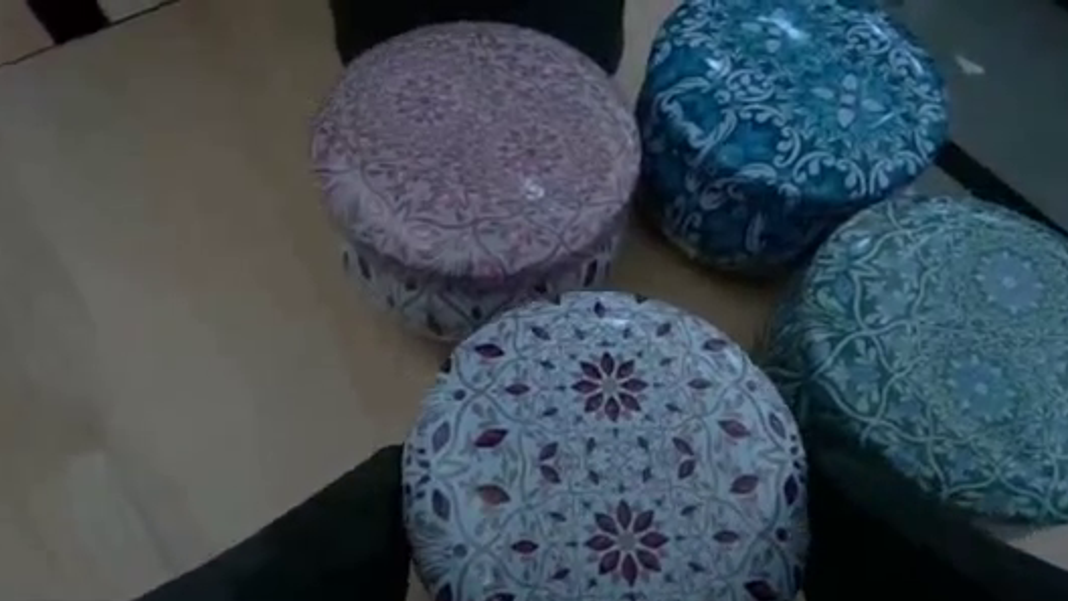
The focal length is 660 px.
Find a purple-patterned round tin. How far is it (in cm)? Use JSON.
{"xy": [605, 462], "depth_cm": 8.8}
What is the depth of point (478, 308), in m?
0.13
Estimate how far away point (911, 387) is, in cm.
10.5
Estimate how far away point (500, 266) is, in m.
0.12
